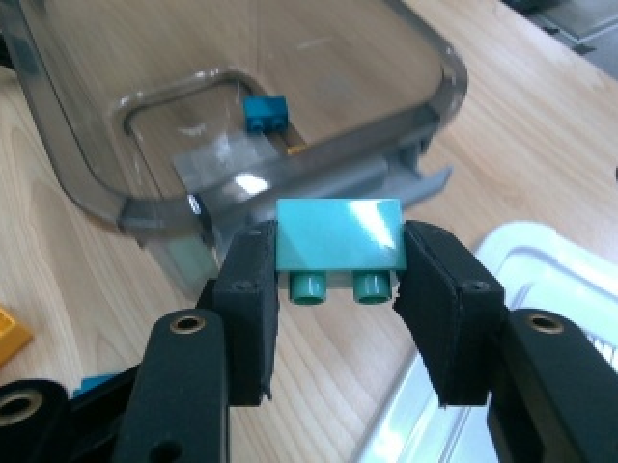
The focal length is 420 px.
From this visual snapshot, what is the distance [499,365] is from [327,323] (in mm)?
179

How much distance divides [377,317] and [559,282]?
0.118m

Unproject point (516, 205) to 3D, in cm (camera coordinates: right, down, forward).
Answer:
(14.9, -1.9, 30.1)

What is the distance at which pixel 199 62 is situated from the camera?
1.173 ft

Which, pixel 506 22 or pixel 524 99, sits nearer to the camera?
pixel 524 99

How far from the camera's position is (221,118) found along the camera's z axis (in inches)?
12.79

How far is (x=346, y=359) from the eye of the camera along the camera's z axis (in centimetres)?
23.6

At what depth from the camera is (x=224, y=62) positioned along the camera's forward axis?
35.8 cm

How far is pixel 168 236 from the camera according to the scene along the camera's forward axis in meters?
0.129

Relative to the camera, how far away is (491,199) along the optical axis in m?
0.302

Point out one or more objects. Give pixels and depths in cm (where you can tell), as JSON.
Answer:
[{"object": "teal brick", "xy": [340, 234], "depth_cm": 9.7}, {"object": "clear plastic box", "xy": [418, 91]}]

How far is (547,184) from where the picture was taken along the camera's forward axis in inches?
12.34

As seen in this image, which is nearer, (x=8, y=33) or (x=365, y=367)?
(x=8, y=33)

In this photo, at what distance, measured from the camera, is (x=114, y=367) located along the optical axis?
0.226 meters

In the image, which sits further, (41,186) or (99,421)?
(41,186)

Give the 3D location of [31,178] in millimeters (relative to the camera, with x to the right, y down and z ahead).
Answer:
(-192, -37, 288)

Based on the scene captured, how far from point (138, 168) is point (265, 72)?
5.15 inches

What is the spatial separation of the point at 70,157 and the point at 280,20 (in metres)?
0.204
